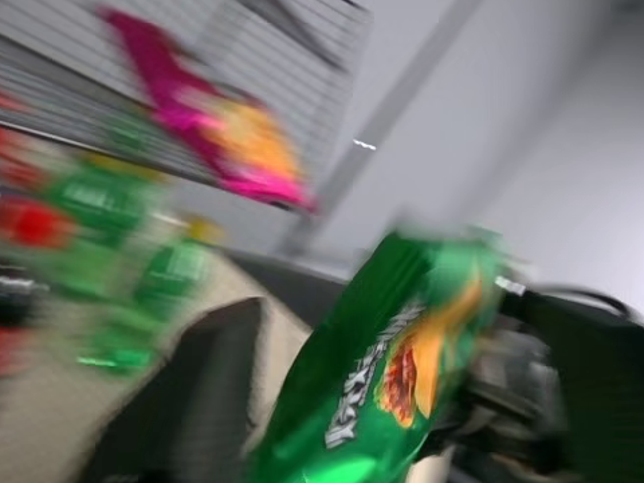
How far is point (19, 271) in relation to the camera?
28.7 centimetres

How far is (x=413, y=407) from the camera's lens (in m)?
0.141

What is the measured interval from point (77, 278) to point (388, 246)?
42.9cm

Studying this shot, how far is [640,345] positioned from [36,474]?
0.367 metres

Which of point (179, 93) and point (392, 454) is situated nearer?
point (392, 454)

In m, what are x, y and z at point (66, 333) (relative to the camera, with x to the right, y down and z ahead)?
(-0.220, 0.080, 0.465)

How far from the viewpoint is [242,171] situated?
397 mm

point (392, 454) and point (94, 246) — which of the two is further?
point (94, 246)

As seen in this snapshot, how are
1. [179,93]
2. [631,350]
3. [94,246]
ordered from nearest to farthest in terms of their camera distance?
[631,350]
[179,93]
[94,246]

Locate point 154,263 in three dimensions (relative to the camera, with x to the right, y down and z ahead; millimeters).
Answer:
(-135, 18, 437)

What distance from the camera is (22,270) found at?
0.288m

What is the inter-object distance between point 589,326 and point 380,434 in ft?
0.220

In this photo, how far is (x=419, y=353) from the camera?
13.6cm

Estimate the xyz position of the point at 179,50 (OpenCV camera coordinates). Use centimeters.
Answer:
(-11.5, -15.5, 44.0)

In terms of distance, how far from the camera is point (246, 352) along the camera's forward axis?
89 mm

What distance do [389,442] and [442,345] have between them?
2.9 cm

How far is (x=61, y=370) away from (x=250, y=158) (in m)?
0.224

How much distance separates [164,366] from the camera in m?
0.077

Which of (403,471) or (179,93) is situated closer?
(403,471)

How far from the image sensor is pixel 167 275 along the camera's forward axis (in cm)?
43.6

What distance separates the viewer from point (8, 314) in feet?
0.930

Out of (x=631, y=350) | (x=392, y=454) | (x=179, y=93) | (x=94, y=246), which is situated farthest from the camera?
(x=94, y=246)
